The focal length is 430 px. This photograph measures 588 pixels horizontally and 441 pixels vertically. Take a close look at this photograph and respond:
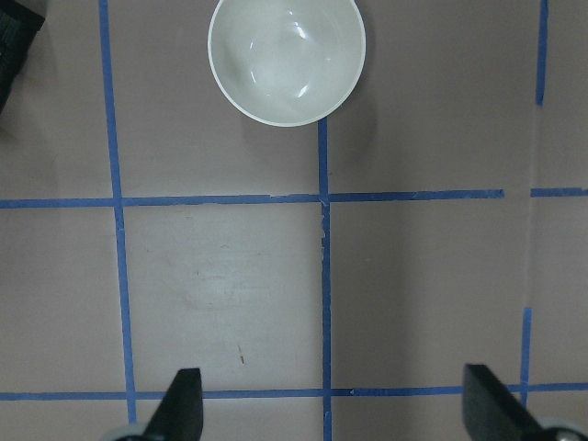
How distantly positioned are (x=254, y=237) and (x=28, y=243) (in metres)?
0.267

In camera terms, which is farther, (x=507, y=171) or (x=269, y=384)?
(x=269, y=384)

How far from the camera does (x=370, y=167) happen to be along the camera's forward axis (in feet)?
1.599

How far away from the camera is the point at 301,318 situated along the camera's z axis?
1.674ft

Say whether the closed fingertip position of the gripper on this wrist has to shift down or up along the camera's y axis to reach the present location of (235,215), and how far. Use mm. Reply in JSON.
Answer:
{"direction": "up", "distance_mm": 65}

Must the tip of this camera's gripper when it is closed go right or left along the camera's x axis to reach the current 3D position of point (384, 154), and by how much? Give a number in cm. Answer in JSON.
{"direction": "right", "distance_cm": 8.8}

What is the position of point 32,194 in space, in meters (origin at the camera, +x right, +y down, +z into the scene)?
(-0.306, -0.032, 0.493)

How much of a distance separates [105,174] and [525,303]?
516 millimetres

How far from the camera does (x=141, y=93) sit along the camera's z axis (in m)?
0.479

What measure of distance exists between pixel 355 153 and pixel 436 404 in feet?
1.060

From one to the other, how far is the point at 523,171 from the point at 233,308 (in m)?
0.371

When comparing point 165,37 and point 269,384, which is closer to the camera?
point 165,37

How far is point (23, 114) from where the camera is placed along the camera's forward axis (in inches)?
18.93

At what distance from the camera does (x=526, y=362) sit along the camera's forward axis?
20.34 inches

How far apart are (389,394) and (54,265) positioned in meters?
0.431

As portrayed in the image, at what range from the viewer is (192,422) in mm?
133

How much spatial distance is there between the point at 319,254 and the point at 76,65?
1.134ft

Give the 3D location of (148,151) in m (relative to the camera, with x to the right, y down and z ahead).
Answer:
(-0.169, -0.081, 0.486)

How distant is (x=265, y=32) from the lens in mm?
468

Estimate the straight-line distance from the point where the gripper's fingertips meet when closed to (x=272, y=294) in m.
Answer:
0.350

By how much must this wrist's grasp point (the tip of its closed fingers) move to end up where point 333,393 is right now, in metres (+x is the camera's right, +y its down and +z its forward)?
(0.034, 0.153, 0.362)

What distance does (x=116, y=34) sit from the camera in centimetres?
47.0

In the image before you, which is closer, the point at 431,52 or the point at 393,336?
the point at 431,52

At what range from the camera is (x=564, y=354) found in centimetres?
51.5

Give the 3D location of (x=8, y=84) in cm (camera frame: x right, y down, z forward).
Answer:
(-31.7, -15.3, 46.8)
